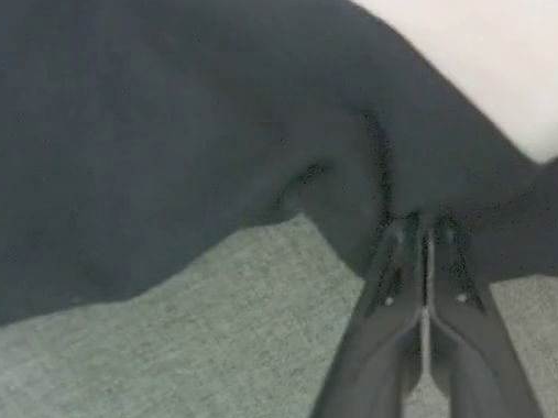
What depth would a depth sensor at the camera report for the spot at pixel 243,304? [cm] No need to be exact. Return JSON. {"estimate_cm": 14}
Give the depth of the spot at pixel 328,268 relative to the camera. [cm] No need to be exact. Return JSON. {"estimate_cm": 14}
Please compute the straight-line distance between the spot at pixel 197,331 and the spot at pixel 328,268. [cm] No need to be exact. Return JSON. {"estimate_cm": 3}
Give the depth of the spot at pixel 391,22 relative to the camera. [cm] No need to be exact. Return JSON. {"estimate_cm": 11}
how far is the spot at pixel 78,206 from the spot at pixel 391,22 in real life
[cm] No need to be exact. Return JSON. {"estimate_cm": 8}
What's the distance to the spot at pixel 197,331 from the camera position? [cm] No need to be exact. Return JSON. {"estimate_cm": 14}
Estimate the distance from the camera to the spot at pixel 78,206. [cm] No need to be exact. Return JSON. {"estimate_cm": 13}
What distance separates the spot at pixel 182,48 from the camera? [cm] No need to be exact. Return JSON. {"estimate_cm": 12}
